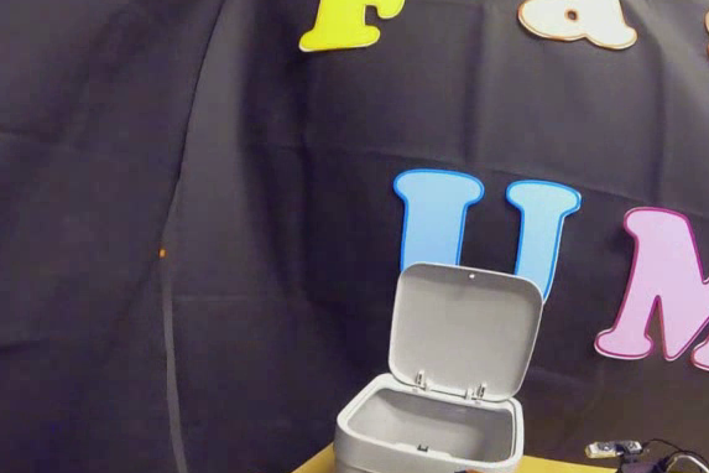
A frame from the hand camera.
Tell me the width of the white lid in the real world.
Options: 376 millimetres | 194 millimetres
194 millimetres

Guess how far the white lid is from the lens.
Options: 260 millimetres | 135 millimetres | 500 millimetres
500 millimetres

